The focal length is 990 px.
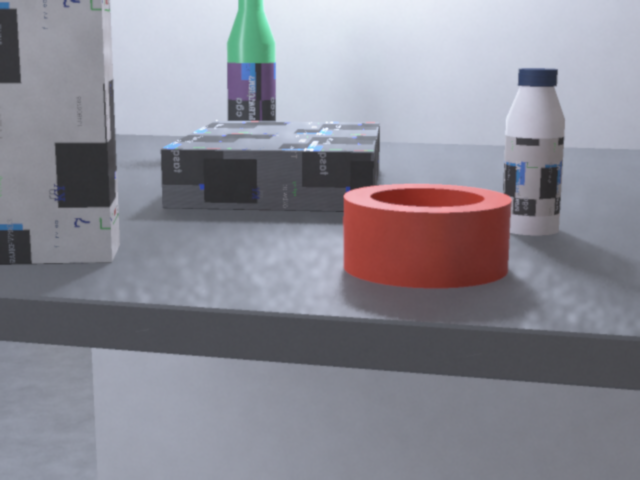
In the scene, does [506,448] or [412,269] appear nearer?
[412,269]

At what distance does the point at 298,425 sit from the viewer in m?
1.502

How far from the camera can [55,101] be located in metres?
0.645

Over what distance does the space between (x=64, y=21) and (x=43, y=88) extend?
0.045 metres

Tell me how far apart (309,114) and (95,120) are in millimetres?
767

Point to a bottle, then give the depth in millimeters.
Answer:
(534, 153), 755 millimeters

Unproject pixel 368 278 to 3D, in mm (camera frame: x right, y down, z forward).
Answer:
(31, 25, 627)

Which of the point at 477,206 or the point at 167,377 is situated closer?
the point at 477,206

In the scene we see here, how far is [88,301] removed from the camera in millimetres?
582

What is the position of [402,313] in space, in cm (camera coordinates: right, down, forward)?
(4.7, 4.2, 55.7)

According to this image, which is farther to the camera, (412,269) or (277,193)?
(277,193)

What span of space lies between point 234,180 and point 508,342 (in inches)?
15.35

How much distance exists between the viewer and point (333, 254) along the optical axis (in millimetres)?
700

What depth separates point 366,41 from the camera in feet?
4.464

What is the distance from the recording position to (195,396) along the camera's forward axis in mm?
1530

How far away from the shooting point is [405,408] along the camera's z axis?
146.0cm

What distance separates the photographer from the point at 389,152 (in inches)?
49.99

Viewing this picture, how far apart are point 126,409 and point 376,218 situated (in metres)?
1.044
